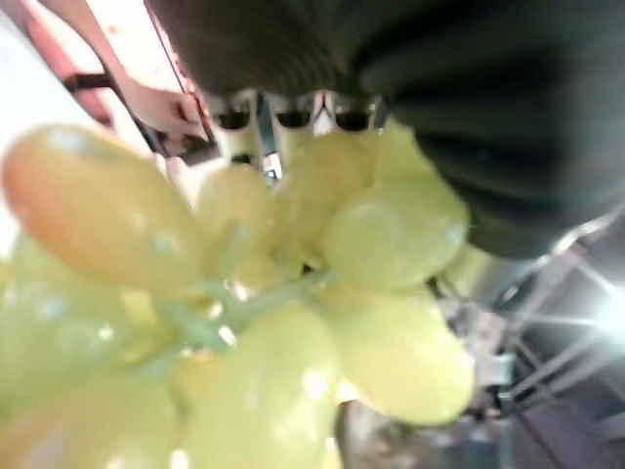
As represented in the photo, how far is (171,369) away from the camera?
6.7 cm

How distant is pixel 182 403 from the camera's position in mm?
64

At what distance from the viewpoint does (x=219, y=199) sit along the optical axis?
85 mm

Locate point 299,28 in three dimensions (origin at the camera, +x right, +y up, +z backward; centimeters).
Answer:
(-0.4, 4.4, -6.0)

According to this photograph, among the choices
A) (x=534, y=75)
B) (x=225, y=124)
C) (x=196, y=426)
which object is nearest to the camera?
(x=534, y=75)

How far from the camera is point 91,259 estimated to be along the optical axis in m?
0.064

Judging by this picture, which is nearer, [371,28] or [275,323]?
[371,28]

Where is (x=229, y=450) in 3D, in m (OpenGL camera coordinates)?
(-0.017, -0.038, -0.060)

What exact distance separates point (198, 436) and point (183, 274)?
34 mm

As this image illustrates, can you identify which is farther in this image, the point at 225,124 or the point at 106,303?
the point at 225,124

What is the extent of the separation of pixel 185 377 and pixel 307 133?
0.283 ft

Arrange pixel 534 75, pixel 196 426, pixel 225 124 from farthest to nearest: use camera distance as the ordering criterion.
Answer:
pixel 225 124 → pixel 196 426 → pixel 534 75

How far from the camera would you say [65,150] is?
0.061m

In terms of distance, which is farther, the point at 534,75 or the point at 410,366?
the point at 410,366

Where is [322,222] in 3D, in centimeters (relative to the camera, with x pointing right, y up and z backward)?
(0.1, 0.9, -8.7)

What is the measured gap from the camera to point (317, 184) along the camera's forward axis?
90 millimetres

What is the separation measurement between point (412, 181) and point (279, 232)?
0.131 feet

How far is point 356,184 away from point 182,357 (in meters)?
0.063

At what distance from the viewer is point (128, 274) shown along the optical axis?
6.7 centimetres

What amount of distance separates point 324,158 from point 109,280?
0.206 feet

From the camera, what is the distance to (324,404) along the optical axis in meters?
0.069

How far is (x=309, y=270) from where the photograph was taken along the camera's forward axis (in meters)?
0.086

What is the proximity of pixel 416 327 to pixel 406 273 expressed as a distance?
0.049 ft
